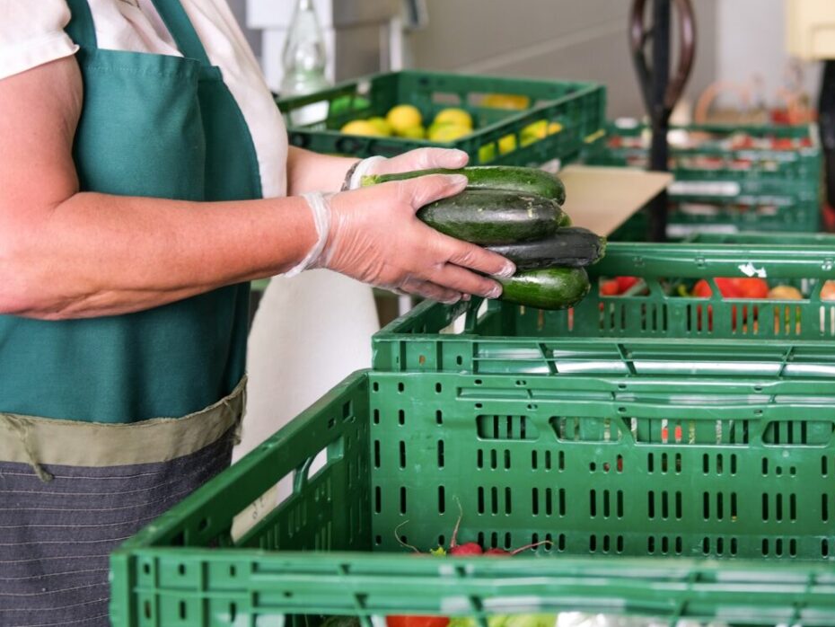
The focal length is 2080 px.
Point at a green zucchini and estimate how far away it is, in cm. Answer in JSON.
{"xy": [490, 179], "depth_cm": 209.0}
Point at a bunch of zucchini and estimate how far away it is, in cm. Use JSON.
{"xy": [517, 230], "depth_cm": 203.2}
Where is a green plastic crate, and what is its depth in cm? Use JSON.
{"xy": [465, 95], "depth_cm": 335.2}
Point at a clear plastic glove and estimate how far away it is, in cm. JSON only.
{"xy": [400, 236], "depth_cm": 199.1}
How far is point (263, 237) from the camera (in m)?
1.933
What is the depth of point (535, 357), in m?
1.962
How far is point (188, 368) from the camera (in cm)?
207.6
